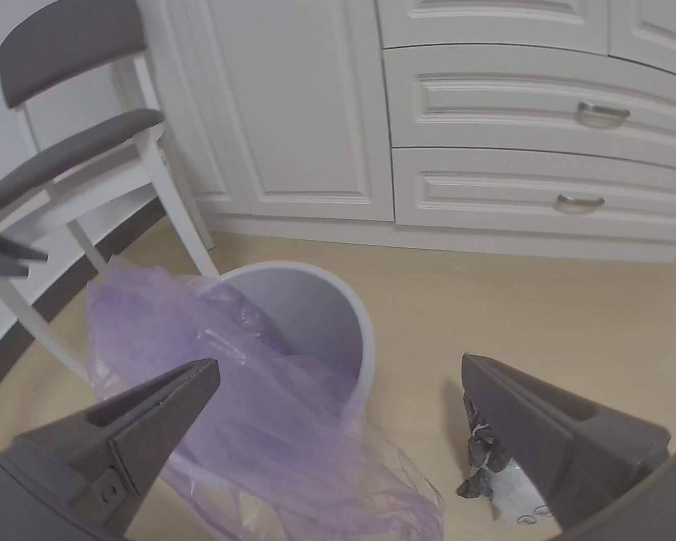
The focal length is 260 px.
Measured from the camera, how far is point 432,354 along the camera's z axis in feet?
1.445

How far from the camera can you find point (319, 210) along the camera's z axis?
634mm

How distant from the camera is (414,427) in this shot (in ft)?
1.187

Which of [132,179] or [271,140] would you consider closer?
[132,179]

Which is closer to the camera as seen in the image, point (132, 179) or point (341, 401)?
point (341, 401)

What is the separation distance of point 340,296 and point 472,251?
0.458m

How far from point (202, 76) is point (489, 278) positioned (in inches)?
30.76

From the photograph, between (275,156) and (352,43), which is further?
(275,156)

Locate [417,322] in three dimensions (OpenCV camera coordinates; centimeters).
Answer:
(14.9, 10.1, 49.4)

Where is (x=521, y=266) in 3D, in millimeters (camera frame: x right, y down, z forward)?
(419, 1, 535)

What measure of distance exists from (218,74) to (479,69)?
52.1cm

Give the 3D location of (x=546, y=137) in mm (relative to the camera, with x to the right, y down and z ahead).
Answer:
(373, -221, 354)

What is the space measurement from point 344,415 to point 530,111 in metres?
0.511

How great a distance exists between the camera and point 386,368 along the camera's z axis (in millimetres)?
439

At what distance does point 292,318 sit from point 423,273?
0.341m

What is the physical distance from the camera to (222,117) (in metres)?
0.519

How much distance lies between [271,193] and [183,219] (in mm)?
326

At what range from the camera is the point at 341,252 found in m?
0.678

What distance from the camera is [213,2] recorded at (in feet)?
1.071

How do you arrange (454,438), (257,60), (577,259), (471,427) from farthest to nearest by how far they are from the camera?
(577,259) > (257,60) > (454,438) > (471,427)

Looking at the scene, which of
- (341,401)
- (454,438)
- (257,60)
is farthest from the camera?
(257,60)

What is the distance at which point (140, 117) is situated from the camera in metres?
0.245

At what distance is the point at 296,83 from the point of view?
0.425 meters
